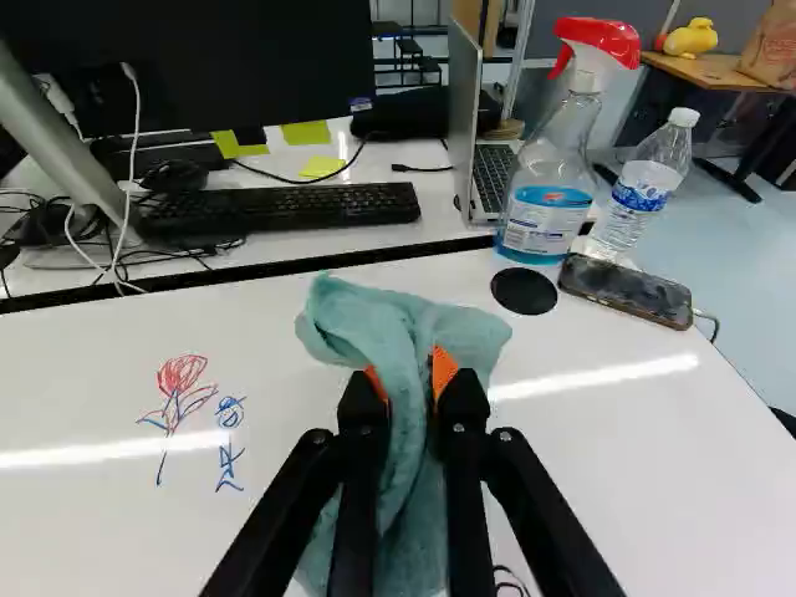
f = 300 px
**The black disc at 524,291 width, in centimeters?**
around 9.0 cm

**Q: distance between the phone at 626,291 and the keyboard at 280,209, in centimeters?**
around 52.9 cm

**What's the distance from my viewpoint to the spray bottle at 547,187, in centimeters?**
around 36.0 cm

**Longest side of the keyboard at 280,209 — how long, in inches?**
around 17.3 in

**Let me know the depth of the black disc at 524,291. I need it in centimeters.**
around 41.3 cm

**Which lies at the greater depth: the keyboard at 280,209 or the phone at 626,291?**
the keyboard

